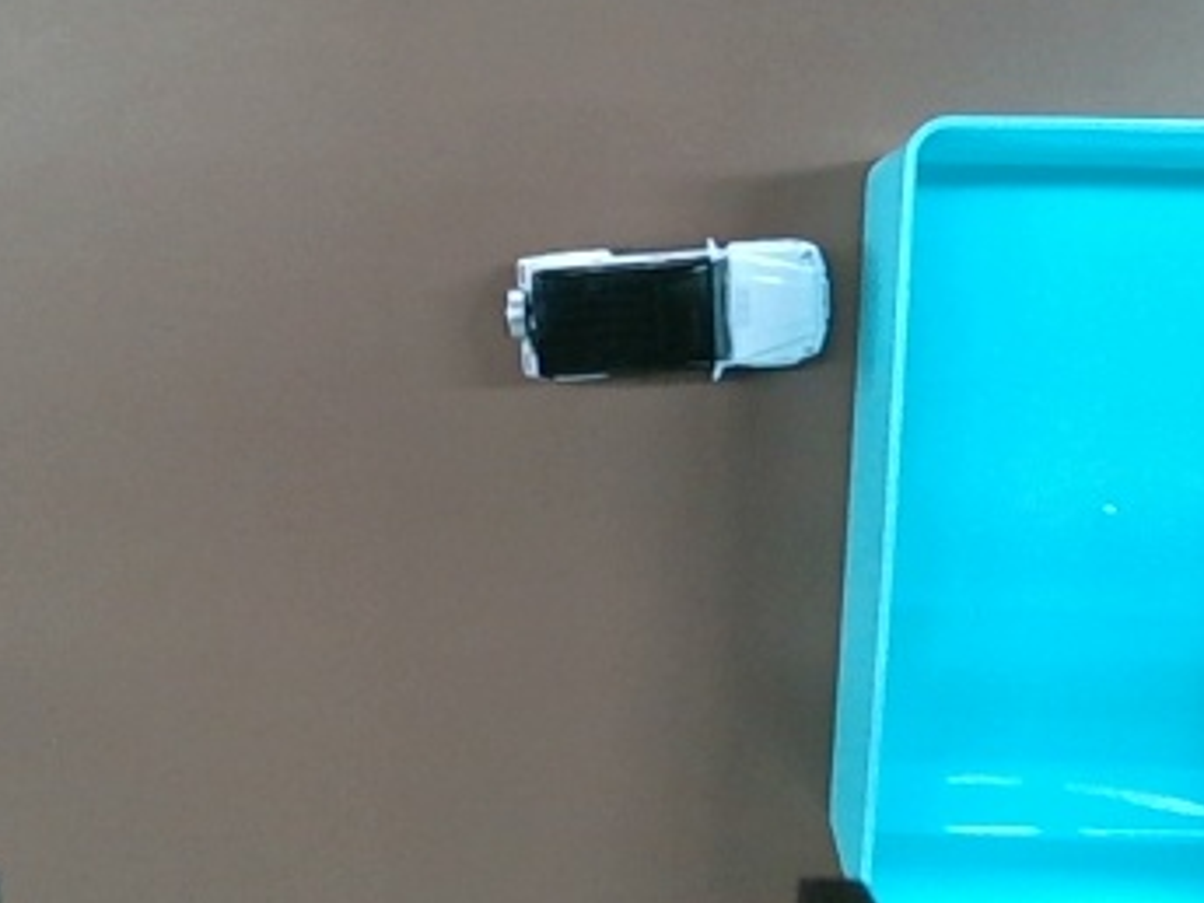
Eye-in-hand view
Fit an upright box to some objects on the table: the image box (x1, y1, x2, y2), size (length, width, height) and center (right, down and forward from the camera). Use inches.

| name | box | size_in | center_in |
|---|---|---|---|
| white toy car | [504, 238, 830, 382] | [5.0, 2.0, 1.7] | [1.1, -2.3, 21.9] |

